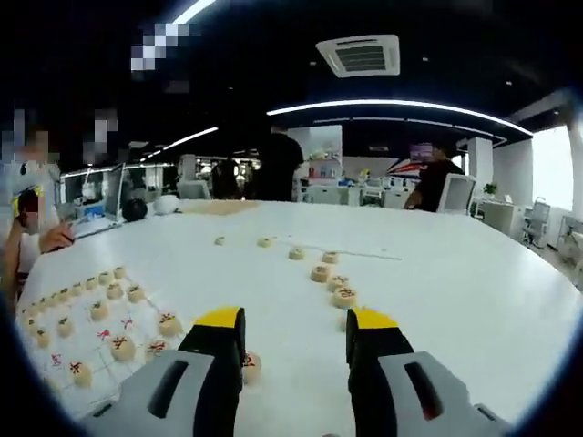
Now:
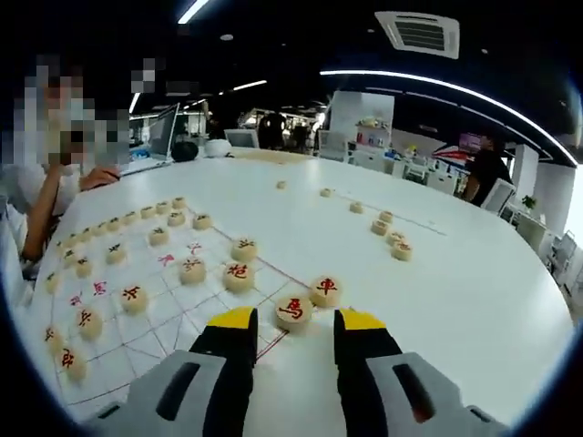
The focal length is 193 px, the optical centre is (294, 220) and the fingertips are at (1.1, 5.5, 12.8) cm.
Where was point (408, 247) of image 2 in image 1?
[352, 292]
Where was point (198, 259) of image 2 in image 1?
[124, 337]
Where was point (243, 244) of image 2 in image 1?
[165, 318]
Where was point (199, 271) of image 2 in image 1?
[127, 348]
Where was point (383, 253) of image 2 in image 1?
[323, 304]
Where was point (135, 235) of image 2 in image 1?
[80, 307]
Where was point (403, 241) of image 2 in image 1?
[345, 286]
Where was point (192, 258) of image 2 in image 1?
[122, 334]
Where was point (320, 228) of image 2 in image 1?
[252, 286]
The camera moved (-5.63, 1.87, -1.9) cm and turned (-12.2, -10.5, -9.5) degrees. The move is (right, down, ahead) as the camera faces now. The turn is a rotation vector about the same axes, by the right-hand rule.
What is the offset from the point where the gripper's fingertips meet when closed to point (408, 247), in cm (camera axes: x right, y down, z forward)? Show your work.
In image 1: (352, 292)
Lens distortion: too large to triangulate
Depth ≈ 21.6 cm
Right of the camera ≈ 14.7 cm
Down from the camera ≈ 3.4 cm
Offset = (right, down, depth) − fingertips = (14.7, 3.4, 21.6) − (1.1, 5.5, 12.8) = (13.6, -2.1, 8.8) cm
If I closed now, would that point be between the fingertips? no
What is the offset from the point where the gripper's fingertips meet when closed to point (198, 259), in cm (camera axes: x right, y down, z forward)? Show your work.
In image 1: (124, 337)
Lens distortion: too large to triangulate
Depth ≈ 16.1 cm
Right of the camera ≈ -9.0 cm
Down from the camera ≈ 3.6 cm
Offset = (right, down, depth) − fingertips = (-9.0, 3.6, 16.1) − (1.1, 5.5, 12.8) = (-10.1, -1.9, 3.3) cm
If I closed now, would that point be between the fingertips? no
